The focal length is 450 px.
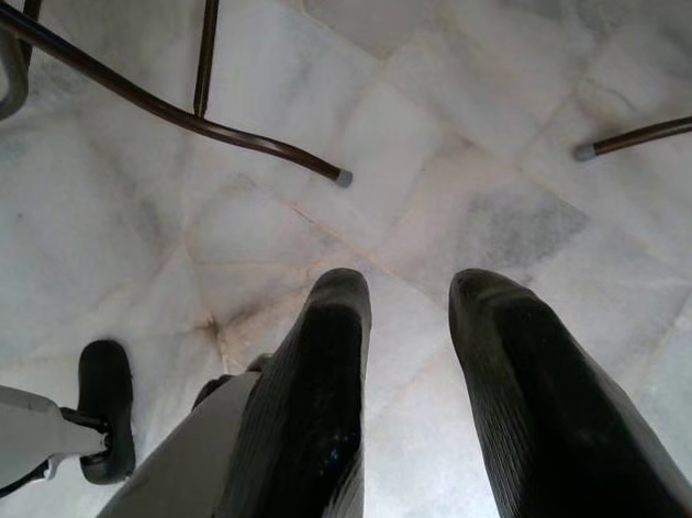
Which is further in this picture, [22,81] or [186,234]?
[186,234]

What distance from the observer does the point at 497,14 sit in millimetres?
784

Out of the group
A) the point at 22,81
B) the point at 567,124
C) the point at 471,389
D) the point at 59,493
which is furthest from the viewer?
the point at 567,124

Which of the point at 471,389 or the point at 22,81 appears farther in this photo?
the point at 22,81

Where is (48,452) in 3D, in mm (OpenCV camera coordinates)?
(-305, 199, 456)

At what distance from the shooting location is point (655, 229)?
2.282 feet

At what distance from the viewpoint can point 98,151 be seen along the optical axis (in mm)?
730

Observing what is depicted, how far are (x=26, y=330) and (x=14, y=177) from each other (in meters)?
0.258

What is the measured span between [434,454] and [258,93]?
0.630 m

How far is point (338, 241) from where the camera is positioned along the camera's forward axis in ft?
2.274

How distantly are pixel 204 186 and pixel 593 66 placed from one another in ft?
2.277

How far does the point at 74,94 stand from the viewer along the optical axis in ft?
2.479

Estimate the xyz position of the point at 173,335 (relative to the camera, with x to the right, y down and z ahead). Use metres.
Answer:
(-0.260, 0.116, 0.667)

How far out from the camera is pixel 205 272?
685mm

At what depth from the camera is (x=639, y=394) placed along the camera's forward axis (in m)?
0.652

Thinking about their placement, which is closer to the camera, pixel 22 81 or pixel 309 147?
pixel 22 81

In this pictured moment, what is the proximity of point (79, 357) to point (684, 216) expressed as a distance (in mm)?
959

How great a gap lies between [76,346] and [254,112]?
0.459 m

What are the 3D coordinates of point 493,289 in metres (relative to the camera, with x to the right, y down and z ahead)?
(0.027, 0.006, 0.081)

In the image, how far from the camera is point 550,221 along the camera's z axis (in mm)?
700

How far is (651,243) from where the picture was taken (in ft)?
2.270

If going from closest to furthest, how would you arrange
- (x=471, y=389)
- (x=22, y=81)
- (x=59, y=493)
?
(x=471, y=389), (x=22, y=81), (x=59, y=493)

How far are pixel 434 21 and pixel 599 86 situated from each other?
0.304m
